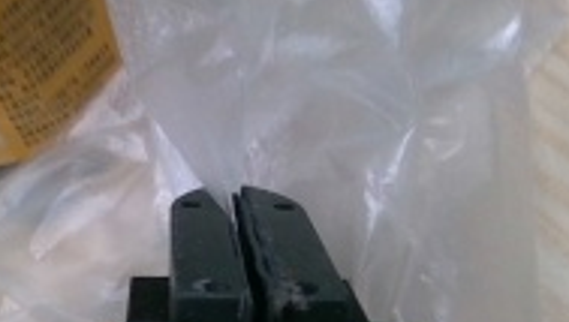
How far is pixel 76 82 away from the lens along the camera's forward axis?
10.4 centimetres

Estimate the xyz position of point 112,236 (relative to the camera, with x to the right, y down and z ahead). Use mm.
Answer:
(-27, 12, 99)

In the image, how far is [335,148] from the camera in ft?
0.362

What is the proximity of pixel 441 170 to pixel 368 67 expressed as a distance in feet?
0.074

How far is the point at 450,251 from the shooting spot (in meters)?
0.103

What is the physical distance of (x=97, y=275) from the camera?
0.314 ft

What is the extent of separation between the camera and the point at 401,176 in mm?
108

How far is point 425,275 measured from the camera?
0.102 m

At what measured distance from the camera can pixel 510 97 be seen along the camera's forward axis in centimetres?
12.4

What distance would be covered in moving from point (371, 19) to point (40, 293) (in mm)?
76

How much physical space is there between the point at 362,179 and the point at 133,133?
1.49 inches

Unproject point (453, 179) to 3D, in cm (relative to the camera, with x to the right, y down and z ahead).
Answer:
(2.6, 0.3, 10.9)

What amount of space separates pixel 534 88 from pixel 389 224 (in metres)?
0.051

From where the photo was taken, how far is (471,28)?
126mm

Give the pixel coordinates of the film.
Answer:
[368,25]
